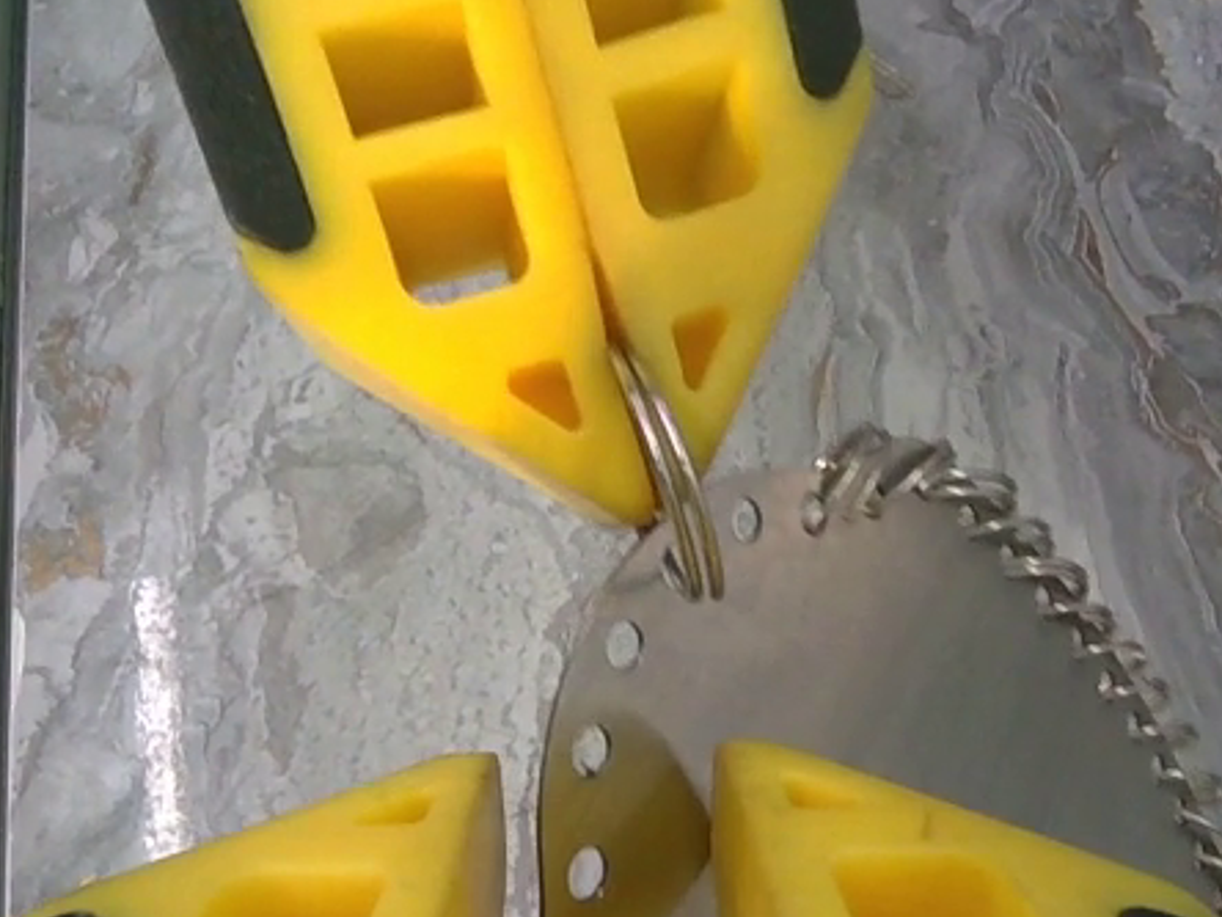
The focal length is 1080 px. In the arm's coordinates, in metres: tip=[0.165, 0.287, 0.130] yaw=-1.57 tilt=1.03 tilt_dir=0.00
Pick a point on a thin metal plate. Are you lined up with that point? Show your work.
Thin metal plate: at (879, 645)
Going straight down, the gripper lands at: (610, 799)
Error right in the picture ≈ 0.028 m
Error up in the picture ≈ 0.017 m
Picture right, in the arm's axes = (cos(yaw), sin(yaw)) = (cos(-1.57), sin(-1.57)) = (0.001, -1.000)
Picture up, in the arm's axes = (-sin(yaw), cos(yaw)) = (1.000, 0.001)
Move = error right × picture right + error up × picture up = 0.028 × (0.001, -1.000) + 0.017 × (1.000, 0.001) = (0.017, -0.028) m
Goal = tip + move = (0.165, 0.287) + (0.017, -0.028) = (0.182, 0.259) m
Distance to move = √(0.017² + (-0.028)²) = 0.033 m
Lined up (within 0.02 m)? 0.033 ≥ 0.02, so no
